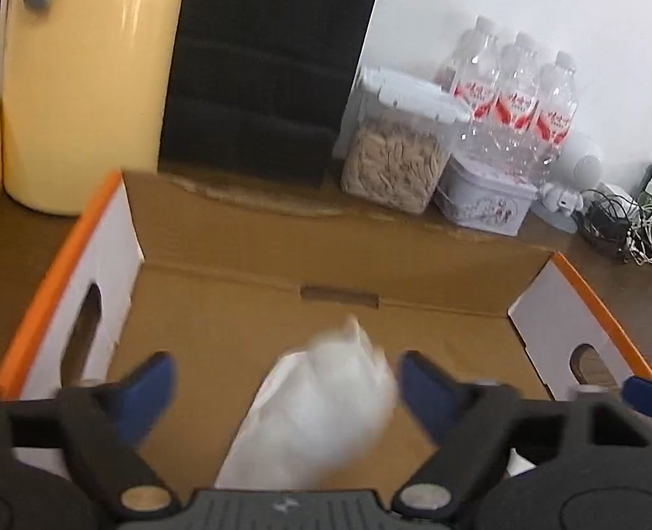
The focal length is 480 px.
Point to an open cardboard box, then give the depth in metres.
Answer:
(61, 263), 0.183 metres

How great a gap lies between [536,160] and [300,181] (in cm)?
32.0

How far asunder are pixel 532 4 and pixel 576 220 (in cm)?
31.9

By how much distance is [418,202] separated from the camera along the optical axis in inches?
19.55

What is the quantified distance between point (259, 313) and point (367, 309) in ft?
0.262

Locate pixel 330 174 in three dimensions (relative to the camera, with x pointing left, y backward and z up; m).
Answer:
(-0.005, -0.526, 0.100)

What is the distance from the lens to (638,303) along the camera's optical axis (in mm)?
494

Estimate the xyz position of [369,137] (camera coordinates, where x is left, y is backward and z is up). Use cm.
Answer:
(-4.4, -46.2, 12.6)

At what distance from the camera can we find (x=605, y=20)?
1.706 ft

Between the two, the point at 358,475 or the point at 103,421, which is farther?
the point at 358,475

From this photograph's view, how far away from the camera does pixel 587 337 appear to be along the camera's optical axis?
0.985ft

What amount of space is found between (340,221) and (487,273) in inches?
4.96

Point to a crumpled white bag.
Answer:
(323, 416)

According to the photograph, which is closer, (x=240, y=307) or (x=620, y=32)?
(x=240, y=307)

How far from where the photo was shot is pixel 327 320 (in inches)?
12.45

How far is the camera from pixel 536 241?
54.8 centimetres

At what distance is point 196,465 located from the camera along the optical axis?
0.205 m

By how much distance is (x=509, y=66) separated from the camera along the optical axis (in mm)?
528

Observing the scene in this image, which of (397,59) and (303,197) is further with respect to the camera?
(397,59)
